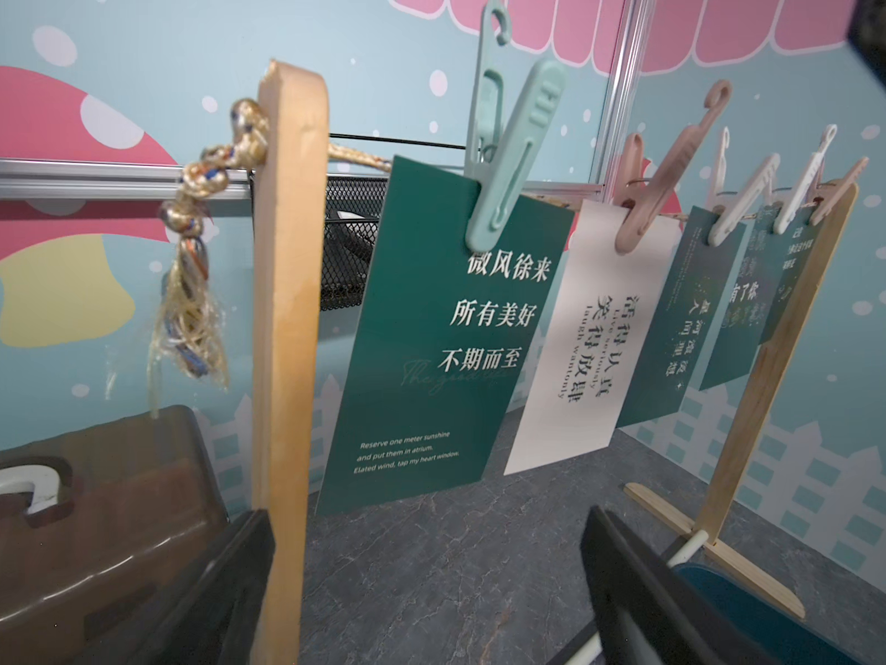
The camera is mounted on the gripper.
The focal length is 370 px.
vertical offset, wrist-cam image, gripper line to the white card at x=609, y=289
Answer: Up 1.4 cm
Is the green card at x=450, y=312 at a distance of less than 3 cm from the tips of the gripper fingers? (Y/N)
Answer: N
how far do I still have to push forward to be even with the white card at x=609, y=289
Answer: 12.1 cm
Sideways distance, fingertips to the white card at x=609, y=289?
Answer: Right 9.8 cm
